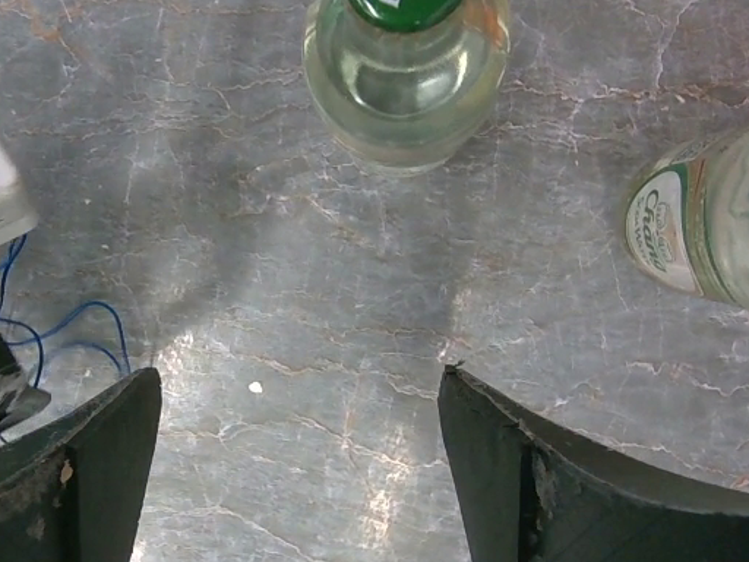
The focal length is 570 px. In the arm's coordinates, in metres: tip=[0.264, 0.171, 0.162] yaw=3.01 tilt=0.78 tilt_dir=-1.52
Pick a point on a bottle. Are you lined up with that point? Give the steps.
Bottle: pixel (407, 41)
Spot straight below the gripper: (348, 313)
Offset right in the picture ≈ 0.027 m
Offset up in the picture ≈ 0.079 m
Picture right, in the arm's axes = (cos(yaw), sin(yaw)) = (cos(3.01), sin(3.01)) = (-0.991, 0.131)
Picture up, in the arm's axes = (-sin(yaw), cos(yaw)) = (-0.131, -0.991)
Move = offset right × picture right + offset up × picture up = 0.027 × (-0.991, 0.131) + 0.079 × (-0.131, -0.991) = (-0.037, -0.075) m
New position = tip + move = (0.264, 0.171) + (-0.037, -0.075) = (0.227, 0.096) m
Distance to move = √((-0.037)² + (-0.075)²) = 0.084 m
Lined up (within 0.02 m)? 0.084 ≥ 0.02, so no
